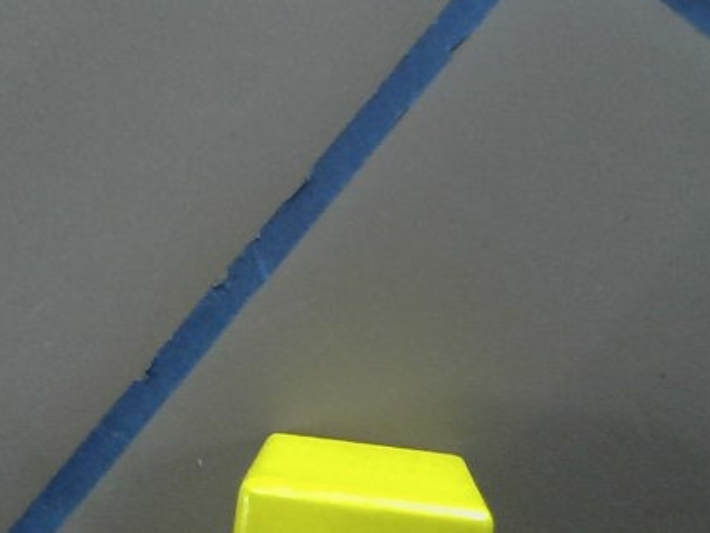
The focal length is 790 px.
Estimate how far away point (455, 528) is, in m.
0.150
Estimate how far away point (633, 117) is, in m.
0.202
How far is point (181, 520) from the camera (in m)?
0.200
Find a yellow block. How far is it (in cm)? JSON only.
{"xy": [344, 522], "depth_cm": 15.1}
